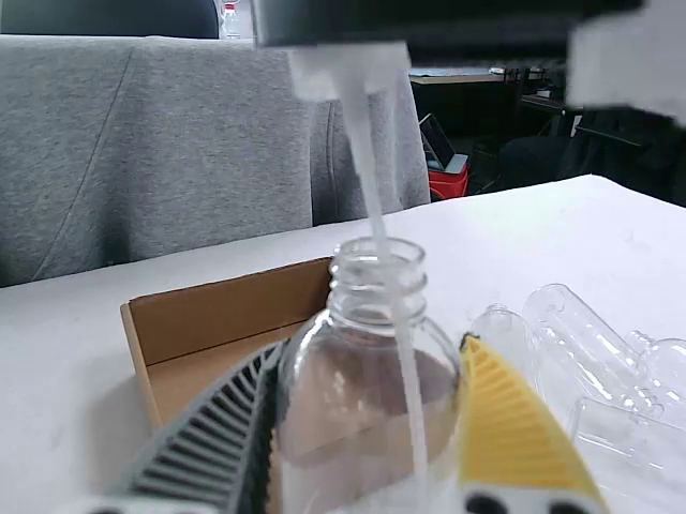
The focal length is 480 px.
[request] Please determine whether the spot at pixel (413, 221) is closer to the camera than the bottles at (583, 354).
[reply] no
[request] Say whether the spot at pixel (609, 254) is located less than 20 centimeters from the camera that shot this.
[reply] no
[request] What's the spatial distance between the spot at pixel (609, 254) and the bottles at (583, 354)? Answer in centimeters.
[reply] The distance is about 17.6 centimeters.
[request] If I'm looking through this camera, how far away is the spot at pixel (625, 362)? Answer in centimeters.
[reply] It's roughly 33.2 centimeters from the lens.
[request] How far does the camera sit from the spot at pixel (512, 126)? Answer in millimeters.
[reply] The depth is 2032 millimeters.
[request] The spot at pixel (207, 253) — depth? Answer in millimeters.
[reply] About 486 millimeters.
